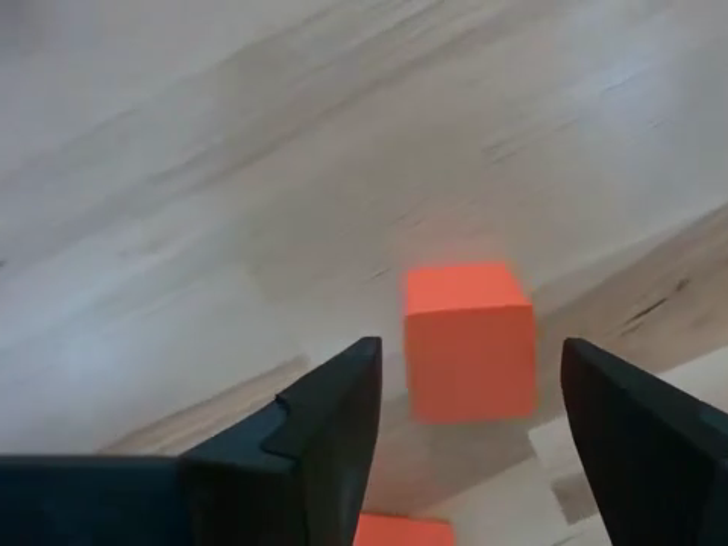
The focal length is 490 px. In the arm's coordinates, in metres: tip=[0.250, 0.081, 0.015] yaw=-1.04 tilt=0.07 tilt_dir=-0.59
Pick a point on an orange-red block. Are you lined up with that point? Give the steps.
Orange-red block: at (470, 342)
Spot straight below the gripper: (479, 355)
Error right in the picture ≈ -0.002 m
Error up in the picture ≈ 0.003 m
Picture right, in the arm's axes = (cos(yaw), sin(yaw)) = (cos(-1.04), sin(-1.04)) = (0.506, -0.862)
Picture up, in the arm's axes = (-sin(yaw), cos(yaw)) = (0.862, 0.506)
Move = error right * picture right + error up * picture up = -0.002 * (0.506, -0.862) + 0.003 * (0.862, 0.506) = (0.002, 0.003) m
Target = tip + move = (0.250, 0.081) + (0.002, 0.003) = (0.252, 0.084) m
Length of the move = sqrt(0.002^2 + 0.003^2) = 0.004 m
Lined up (within 0.02 m)? 0.004 < 0.02, so yes
